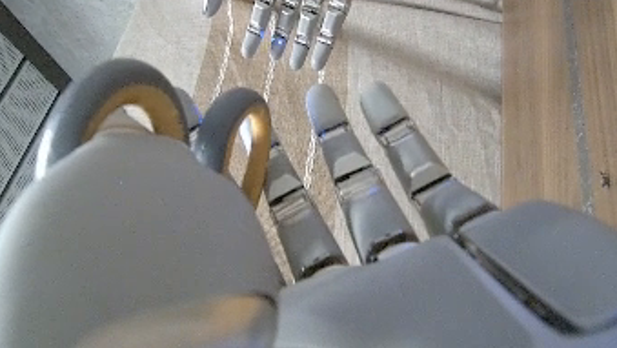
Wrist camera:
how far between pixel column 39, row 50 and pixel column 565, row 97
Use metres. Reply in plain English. I get 1.673 m.
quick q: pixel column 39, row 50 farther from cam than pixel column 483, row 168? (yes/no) yes
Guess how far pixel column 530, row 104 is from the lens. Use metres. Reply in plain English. It's about 0.559 m away.
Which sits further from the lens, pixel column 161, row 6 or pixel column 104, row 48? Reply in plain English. Looks like pixel column 104, row 48.
